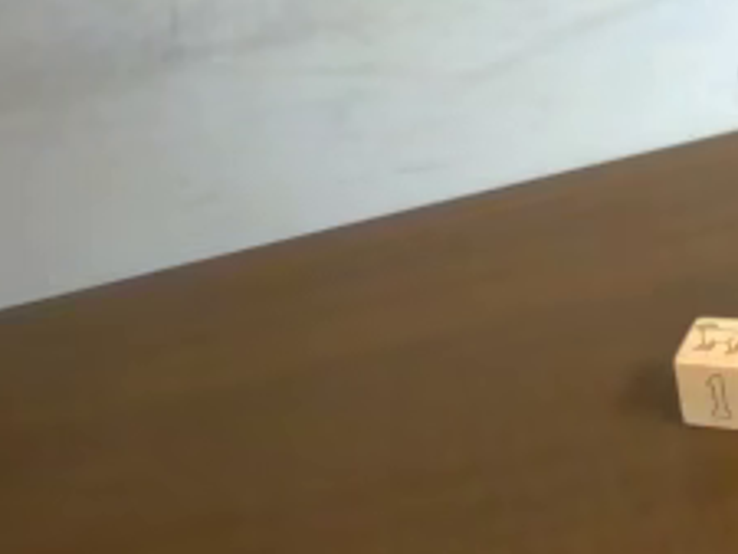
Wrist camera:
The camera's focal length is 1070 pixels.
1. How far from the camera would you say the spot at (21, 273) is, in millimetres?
664 millimetres
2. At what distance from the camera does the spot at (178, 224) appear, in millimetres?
646 millimetres
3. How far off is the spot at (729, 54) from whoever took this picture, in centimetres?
58.8 centimetres
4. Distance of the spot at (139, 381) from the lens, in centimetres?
54.5 centimetres
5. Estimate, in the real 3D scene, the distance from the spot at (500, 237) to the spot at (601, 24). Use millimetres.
130 millimetres
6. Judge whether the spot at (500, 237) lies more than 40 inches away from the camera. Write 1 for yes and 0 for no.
0
